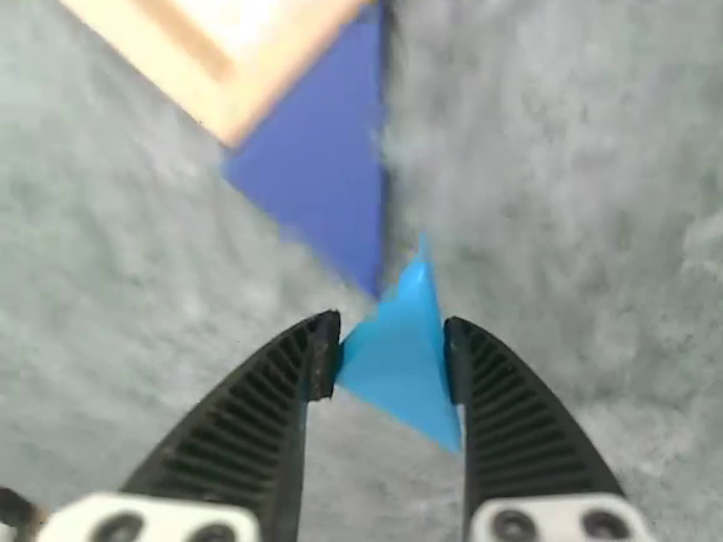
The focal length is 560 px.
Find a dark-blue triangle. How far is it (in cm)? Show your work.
Location: (325, 175)
Opposite edges: (240, 144), (379, 145)
Size in pixels = √((379 - 240)² + (145 - 144)²) = 139 px
True size ≈ 3.0 cm
Depth = focal length × true size / size in pixels = 560 × 3.0 / 139 = 12.1 cm
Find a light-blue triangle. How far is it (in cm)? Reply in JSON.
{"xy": [400, 356], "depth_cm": 11.6}
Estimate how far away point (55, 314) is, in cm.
14.7
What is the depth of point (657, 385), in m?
0.16
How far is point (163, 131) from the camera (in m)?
0.13
